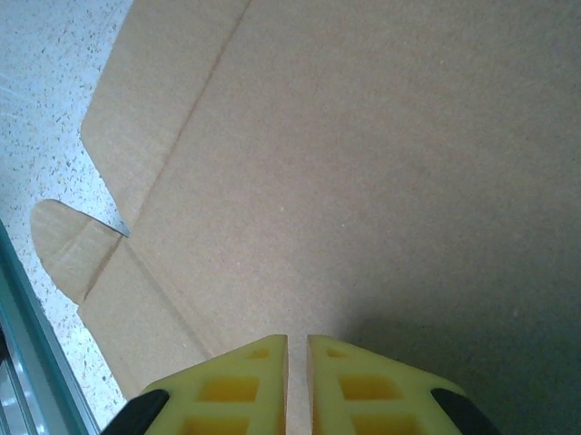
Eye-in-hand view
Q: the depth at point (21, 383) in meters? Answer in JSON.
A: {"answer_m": 0.231}
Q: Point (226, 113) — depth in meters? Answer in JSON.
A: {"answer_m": 0.156}
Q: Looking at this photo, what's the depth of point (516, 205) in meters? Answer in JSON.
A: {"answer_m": 0.090}
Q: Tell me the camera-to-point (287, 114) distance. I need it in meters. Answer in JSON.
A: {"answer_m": 0.137}
